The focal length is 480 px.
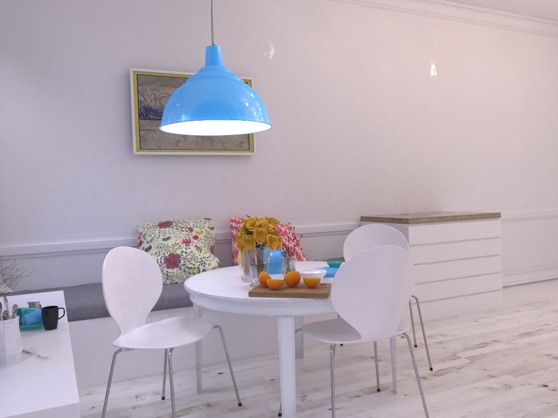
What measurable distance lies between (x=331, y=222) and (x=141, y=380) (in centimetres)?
215

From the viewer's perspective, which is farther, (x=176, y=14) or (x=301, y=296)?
(x=176, y=14)

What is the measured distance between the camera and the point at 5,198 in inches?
128

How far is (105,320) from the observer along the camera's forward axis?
2.82 metres

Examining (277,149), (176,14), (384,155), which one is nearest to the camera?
(176,14)

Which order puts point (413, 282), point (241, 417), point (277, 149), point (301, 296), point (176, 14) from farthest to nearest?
point (277, 149), point (176, 14), point (241, 417), point (413, 282), point (301, 296)

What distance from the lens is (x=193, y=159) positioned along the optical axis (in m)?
3.79

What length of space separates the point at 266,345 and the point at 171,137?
1680 millimetres

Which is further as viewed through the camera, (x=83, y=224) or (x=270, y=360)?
(x=83, y=224)

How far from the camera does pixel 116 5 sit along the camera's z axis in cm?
353

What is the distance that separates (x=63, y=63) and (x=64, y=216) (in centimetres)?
107

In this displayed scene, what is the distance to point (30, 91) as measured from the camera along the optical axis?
330 cm

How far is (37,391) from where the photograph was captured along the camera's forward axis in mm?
1158

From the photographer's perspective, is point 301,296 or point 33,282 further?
point 33,282

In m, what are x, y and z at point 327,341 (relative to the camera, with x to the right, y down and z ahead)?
(0.20, 0.56, 2.03)

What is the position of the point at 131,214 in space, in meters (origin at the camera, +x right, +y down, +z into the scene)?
(-1.10, 0.04, 3.59)

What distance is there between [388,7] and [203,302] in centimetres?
357

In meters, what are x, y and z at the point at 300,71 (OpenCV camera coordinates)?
(0.19, -1.19, 4.18)

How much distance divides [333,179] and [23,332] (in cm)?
307

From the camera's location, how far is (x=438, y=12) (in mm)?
4823

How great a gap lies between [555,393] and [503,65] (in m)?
3.86

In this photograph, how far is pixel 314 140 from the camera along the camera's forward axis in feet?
13.9

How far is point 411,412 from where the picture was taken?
2325 millimetres
